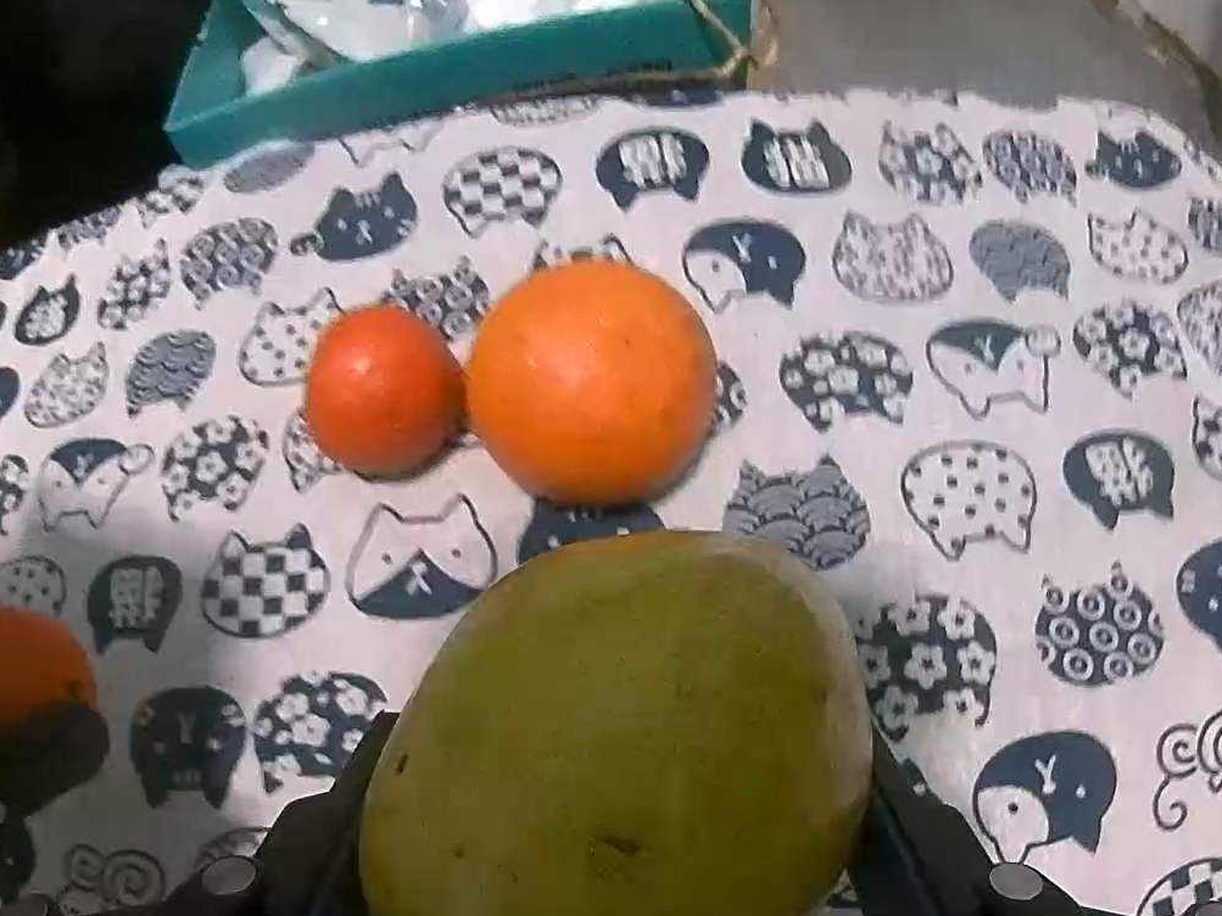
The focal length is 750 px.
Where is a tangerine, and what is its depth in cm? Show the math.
Position in the image: (590, 383)
Edge pixels: (467, 383), (715, 383)
Size in the image = 715 - 467 = 248 px
Physical size ≈ 6.0 cm
Depth = focal length · physical size / size in the image = 750 · 6.0 / 248 = 18.1 cm
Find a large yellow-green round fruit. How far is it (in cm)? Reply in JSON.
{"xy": [624, 778], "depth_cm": 6.8}
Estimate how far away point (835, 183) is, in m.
0.233
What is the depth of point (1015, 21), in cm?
98.4
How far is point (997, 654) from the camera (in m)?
0.177
